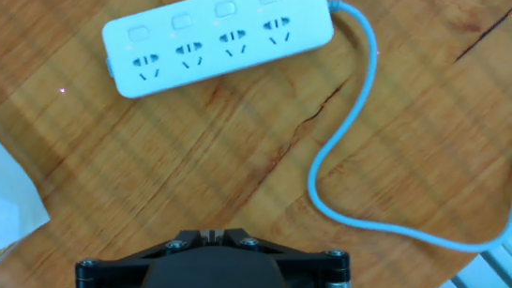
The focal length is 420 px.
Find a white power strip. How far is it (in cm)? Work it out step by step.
Position in the image: (217, 33)
Endpoints: (108, 64), (326, 2)
Size in the image = √((326 - 108)² + (64 - 2)²) = 227 px
True size ≈ 21.0 cm
Depth = focal length · true size / size in the image = 420 · 21.0 / 227 = 38.9 cm
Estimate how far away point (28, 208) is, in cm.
40.9
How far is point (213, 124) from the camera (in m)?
0.43
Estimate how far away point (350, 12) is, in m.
0.40
